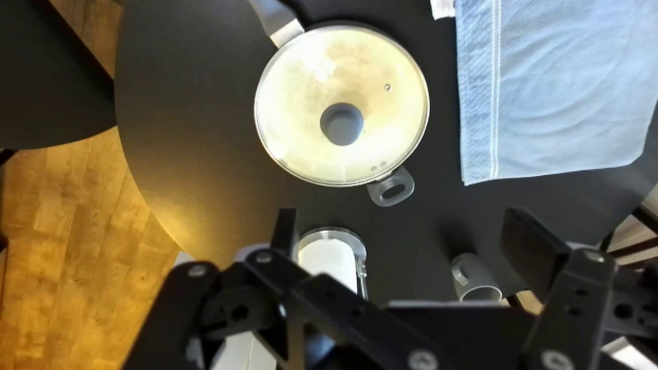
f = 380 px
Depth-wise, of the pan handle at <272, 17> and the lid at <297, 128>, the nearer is the pan handle.
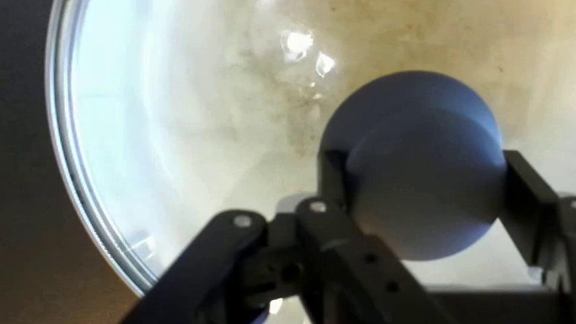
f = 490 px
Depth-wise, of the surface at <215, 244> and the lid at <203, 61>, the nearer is the surface at <215, 244>.
